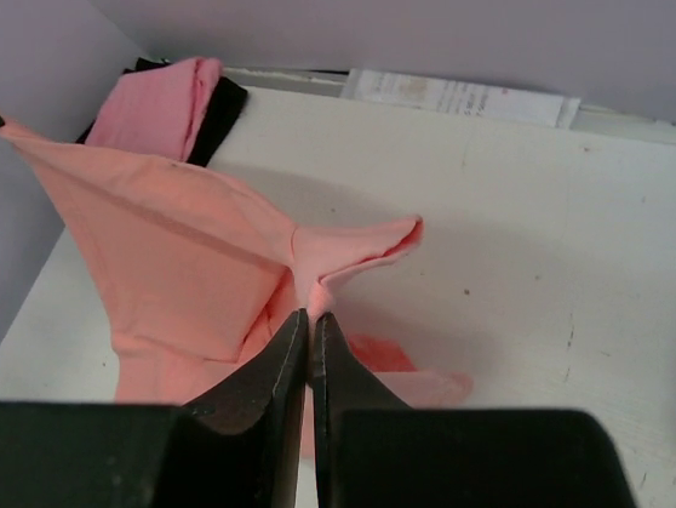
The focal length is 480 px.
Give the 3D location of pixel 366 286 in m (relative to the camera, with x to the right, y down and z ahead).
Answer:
(0.034, 0.040, 0.571)

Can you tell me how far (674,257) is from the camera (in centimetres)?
45.4

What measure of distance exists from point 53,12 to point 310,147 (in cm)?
50.2

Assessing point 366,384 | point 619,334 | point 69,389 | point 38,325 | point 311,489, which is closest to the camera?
point 311,489

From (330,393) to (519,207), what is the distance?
1.639 ft

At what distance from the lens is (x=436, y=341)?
0.515 meters

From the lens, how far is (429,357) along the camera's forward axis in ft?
1.678

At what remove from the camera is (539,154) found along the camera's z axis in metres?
0.545

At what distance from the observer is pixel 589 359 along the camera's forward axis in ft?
1.481

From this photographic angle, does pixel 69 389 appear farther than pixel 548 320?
Yes

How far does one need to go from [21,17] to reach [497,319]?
0.837 metres

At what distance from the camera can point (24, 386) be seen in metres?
0.744

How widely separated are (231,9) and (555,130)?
47.8 cm

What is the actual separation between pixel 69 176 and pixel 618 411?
0.587 m

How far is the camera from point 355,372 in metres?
0.094

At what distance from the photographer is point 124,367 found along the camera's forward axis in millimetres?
664

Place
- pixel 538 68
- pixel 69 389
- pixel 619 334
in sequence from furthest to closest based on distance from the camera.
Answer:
pixel 69 389 → pixel 538 68 → pixel 619 334

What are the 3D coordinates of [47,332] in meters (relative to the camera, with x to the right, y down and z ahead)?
(-0.478, 0.130, 0.767)

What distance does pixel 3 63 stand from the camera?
74.3 centimetres

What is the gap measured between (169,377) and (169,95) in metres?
0.448

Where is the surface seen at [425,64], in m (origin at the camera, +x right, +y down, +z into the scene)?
(0.116, -0.249, 0.632)

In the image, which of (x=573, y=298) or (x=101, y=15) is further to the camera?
(x=101, y=15)
